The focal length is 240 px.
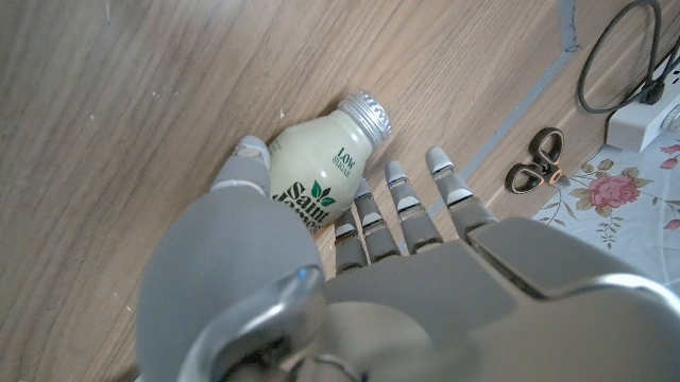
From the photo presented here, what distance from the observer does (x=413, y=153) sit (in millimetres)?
246

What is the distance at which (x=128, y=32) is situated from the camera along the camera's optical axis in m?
0.119

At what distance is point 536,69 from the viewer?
0.262 metres

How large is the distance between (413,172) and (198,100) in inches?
8.08

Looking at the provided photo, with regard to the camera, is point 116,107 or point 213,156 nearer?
point 116,107

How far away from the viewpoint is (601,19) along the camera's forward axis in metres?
0.268

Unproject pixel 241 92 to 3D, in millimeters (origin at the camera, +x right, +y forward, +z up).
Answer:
(-64, 153, 65)

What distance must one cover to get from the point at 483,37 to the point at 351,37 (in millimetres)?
134

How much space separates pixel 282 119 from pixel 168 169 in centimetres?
8.2

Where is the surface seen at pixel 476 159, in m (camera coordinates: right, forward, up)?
(0.173, 0.299, 0.049)

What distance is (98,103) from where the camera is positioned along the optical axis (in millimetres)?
127

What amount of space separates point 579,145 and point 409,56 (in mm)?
419

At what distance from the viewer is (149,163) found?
0.151 m

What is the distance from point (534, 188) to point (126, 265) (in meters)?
0.532

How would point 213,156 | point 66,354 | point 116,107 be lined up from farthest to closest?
point 66,354, point 213,156, point 116,107

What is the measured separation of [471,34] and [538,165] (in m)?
0.268

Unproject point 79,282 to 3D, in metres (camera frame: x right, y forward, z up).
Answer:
(-0.187, 0.169, -0.053)

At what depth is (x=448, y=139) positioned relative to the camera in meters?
0.258

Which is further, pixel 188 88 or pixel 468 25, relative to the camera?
pixel 468 25

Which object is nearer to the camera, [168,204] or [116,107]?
[116,107]

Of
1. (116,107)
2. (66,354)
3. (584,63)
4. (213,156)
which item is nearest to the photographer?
(116,107)

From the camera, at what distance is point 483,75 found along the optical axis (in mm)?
234

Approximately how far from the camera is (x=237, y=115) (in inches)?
6.24
